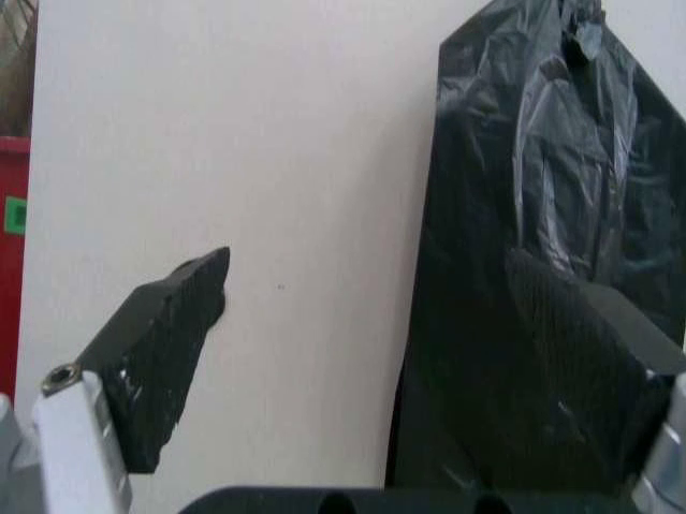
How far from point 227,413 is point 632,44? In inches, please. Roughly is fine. 23 inches.
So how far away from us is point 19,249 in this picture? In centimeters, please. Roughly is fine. 49 centimeters.
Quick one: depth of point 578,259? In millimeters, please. 352 millimeters.
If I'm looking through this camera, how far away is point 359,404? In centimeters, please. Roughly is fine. 41 centimeters.
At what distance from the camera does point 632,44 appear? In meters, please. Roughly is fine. 0.42 meters.
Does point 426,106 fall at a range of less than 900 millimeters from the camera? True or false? True.
